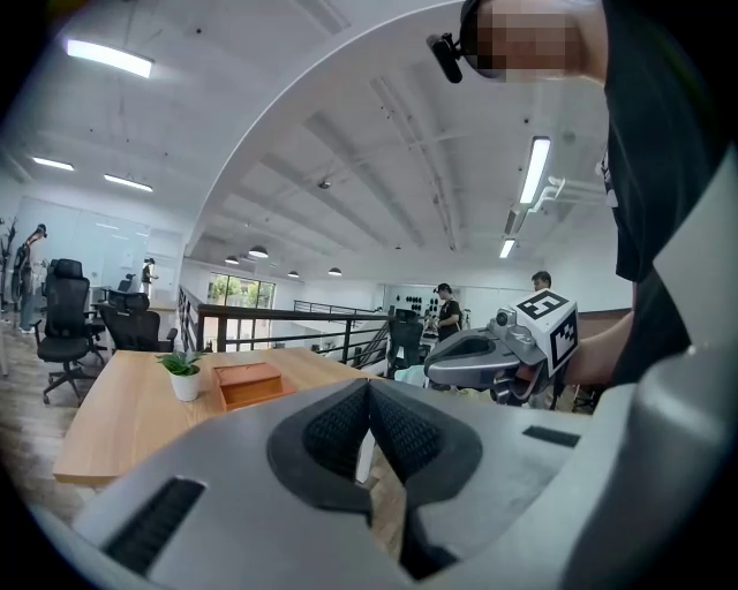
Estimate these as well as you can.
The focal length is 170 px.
[request] Report the depth difference of pixel (495, 226) with respect to pixel (378, 423).
[reply] approximately 3.73 metres
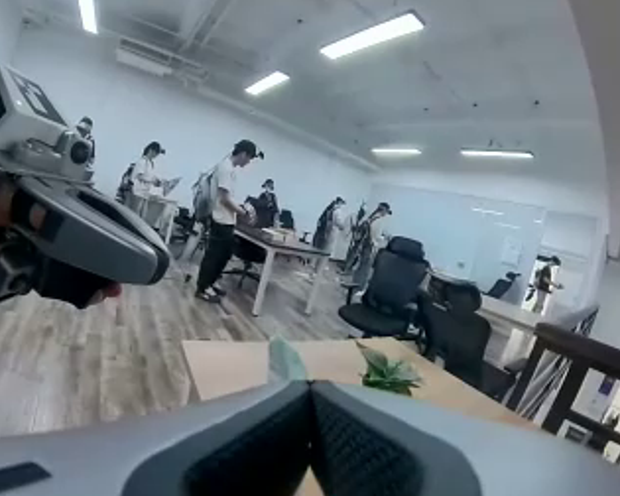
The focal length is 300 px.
[request] Report the depth difference of pixel (544, 239) with respect to pixel (85, 160).
[reply] approximately 4.15 metres
